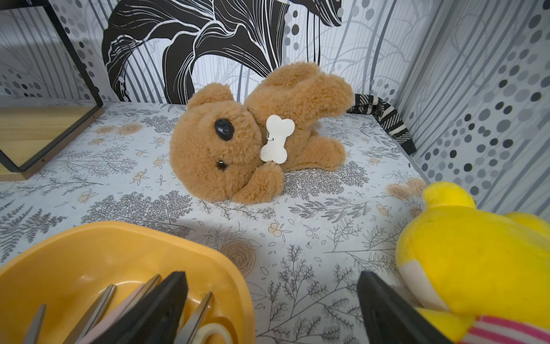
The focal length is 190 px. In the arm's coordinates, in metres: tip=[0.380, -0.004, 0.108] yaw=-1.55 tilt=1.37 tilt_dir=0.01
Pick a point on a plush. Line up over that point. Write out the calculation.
Plush: at (218, 140)
Spot straight below the gripper: (266, 339)
Offset right in the image ~ -0.052 m
Offset up in the image ~ 0.116 m
Image right, in the arm's axes = (cos(yaw), sin(yaw)) = (cos(-1.55), sin(-1.55)) = (0.021, -1.000)
Image up, in the arm's axes = (-sin(yaw), cos(yaw)) = (1.000, 0.021)
Move = offset right * image right + offset up * image up = -0.052 * (0.021, -1.000) + 0.116 * (1.000, 0.021) = (0.115, 0.054) m
New position = tip + move = (0.380, -0.004) + (0.115, 0.054) = (0.495, 0.050) m
Length of the move = sqrt(0.115**2 + 0.054**2) = 0.127 m
Lined up before the move (within 0.02 m)? 0.127 >= 0.02, so no
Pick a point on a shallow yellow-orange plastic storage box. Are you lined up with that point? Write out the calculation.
Shallow yellow-orange plastic storage box: at (60, 275)
Spot straight below the gripper: (266, 339)
Offset right in the image ~ -0.150 m
Offset up in the image ~ 0.021 m
Image right, in the arm's axes = (cos(yaw), sin(yaw)) = (cos(-1.55), sin(-1.55)) = (0.021, -1.000)
Image up, in the arm's axes = (-sin(yaw), cos(yaw)) = (1.000, 0.021)
Move = offset right * image right + offset up * image up = -0.150 * (0.021, -1.000) + 0.021 * (1.000, 0.021) = (0.018, 0.150) m
New position = tip + move = (0.380, -0.004) + (0.018, 0.150) = (0.398, 0.146) m
Length of the move = sqrt(0.018**2 + 0.150**2) = 0.151 m
Lined up (within 0.02 m)? 0.151 >= 0.02, so no
